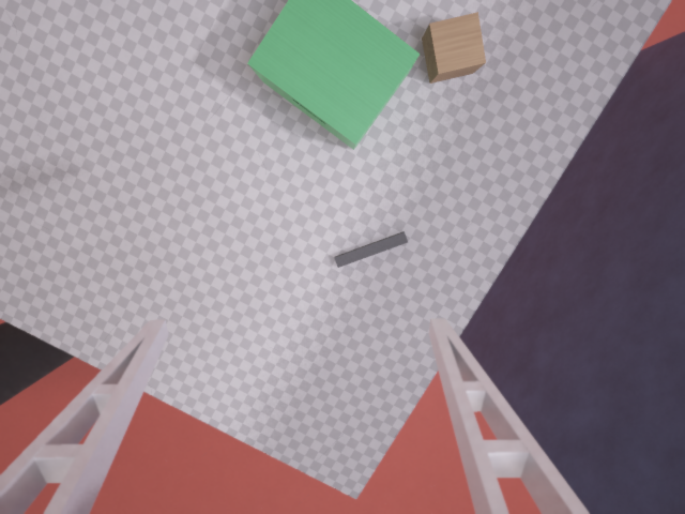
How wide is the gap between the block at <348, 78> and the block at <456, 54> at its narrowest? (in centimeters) About 1.6cm.
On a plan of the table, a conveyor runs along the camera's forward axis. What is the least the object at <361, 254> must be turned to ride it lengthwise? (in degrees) About 67 degrees.
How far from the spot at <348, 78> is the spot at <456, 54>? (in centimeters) About 8.3cm.
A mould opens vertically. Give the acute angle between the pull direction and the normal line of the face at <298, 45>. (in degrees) About 0 degrees.
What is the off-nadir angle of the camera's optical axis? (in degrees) About 10 degrees.
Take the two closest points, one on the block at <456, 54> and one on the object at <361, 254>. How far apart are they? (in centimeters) About 11.7cm.
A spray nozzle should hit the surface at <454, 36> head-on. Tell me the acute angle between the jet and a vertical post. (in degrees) About 0 degrees.
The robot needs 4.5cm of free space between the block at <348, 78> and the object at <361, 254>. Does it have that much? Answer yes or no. Yes.
